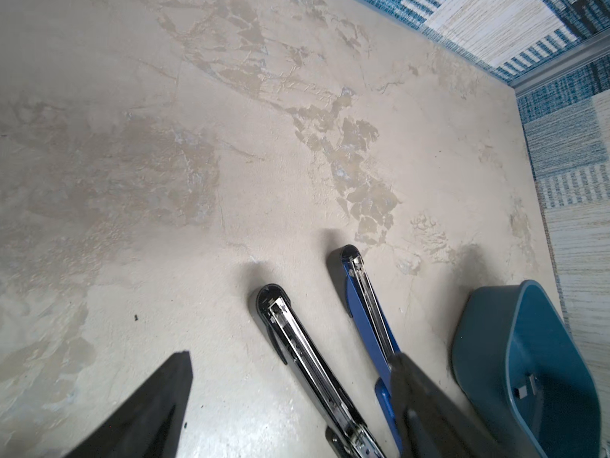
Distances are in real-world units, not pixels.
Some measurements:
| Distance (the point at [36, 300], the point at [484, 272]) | 51.8 cm |
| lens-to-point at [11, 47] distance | 15.3 cm |
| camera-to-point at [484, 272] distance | 41.9 cm |
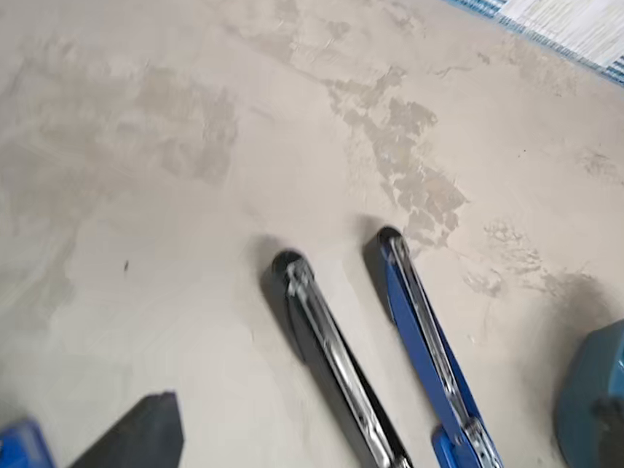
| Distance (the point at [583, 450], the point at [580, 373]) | 6.1 cm |
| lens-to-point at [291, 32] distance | 43.7 cm |
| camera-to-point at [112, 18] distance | 36.5 cm |
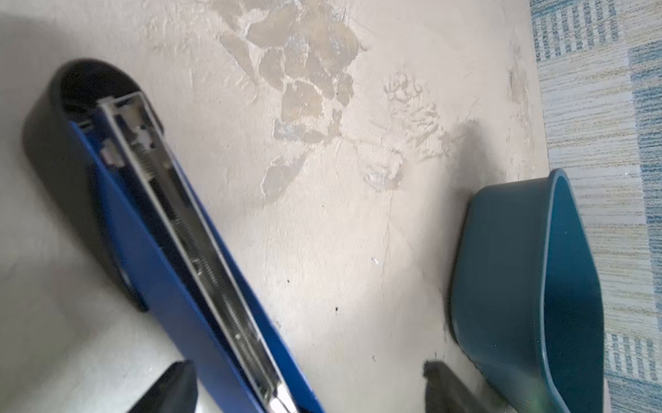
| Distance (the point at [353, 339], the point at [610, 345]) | 63.3 cm |
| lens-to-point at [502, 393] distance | 32.5 cm |
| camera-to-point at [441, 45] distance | 29.0 cm |
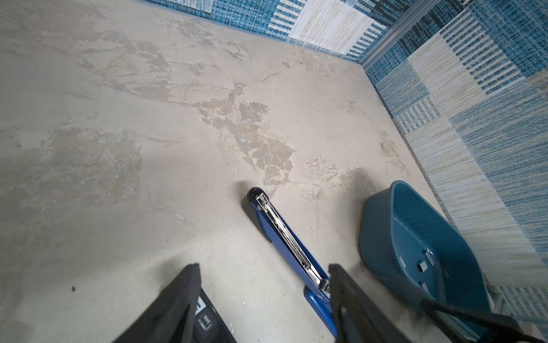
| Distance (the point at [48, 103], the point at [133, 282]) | 19.1 cm |
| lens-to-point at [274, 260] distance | 24.3 cm |
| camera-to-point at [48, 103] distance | 19.7 cm |
